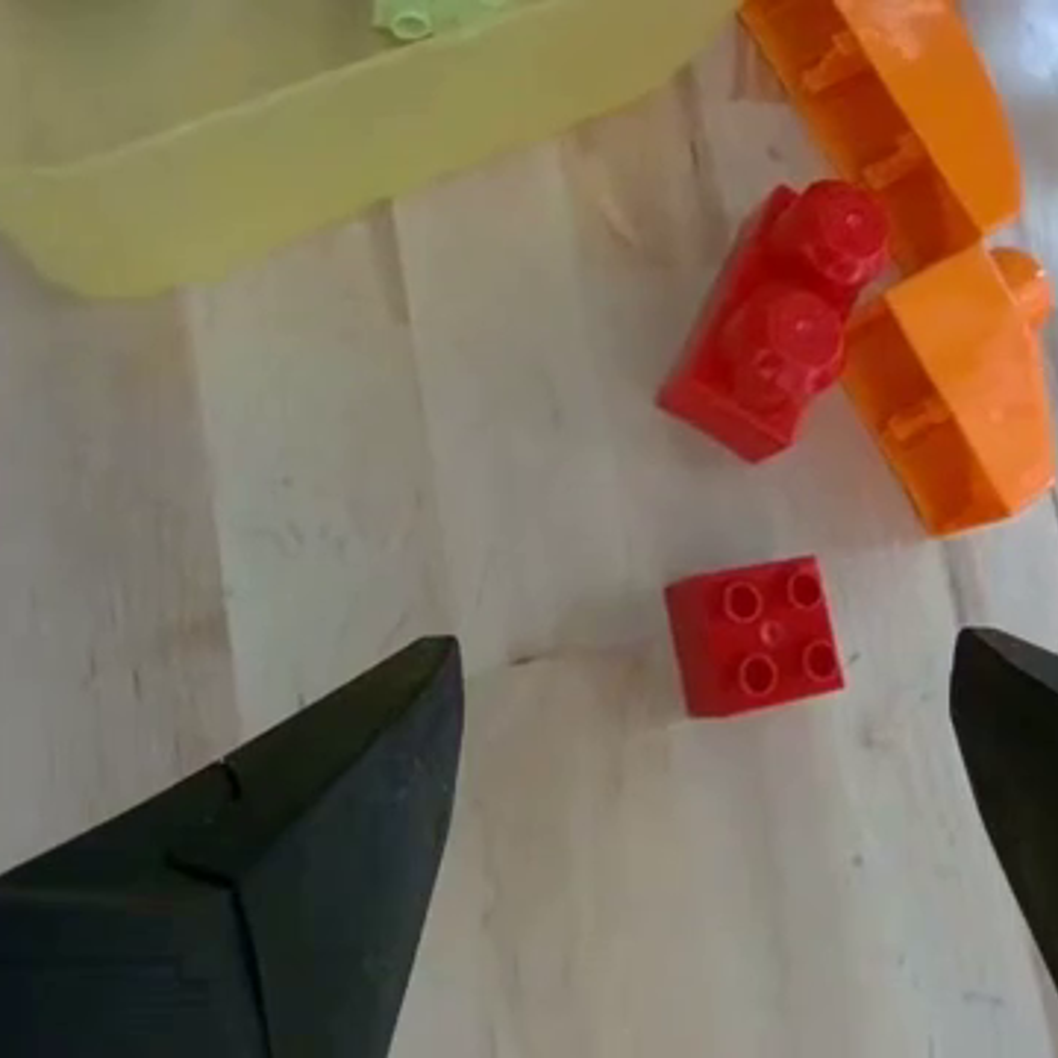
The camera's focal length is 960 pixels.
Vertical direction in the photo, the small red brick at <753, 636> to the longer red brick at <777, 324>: up.
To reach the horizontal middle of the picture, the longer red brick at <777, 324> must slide left.
